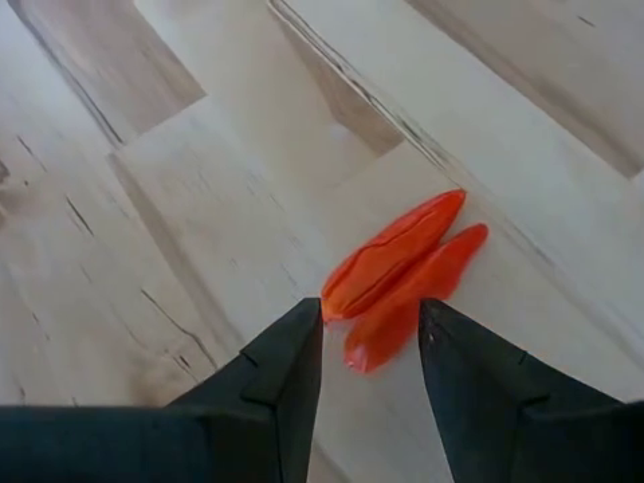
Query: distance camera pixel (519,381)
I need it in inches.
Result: 2.5
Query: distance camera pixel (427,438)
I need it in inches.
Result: 4.3
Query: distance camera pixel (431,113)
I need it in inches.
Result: 5.9
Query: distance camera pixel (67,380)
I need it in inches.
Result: 5.0
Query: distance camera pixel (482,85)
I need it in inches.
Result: 6.0
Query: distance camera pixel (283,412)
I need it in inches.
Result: 2.4
